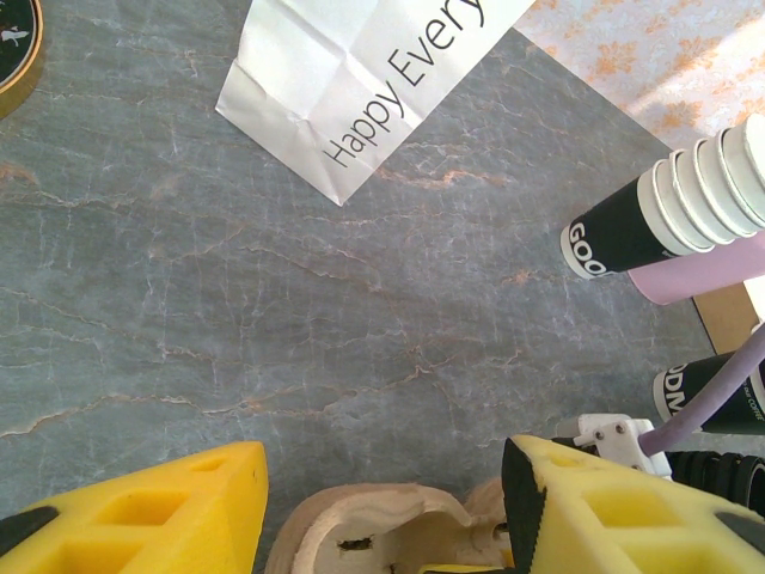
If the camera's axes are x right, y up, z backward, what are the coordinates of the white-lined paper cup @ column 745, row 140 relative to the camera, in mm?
(262, 105, -331)
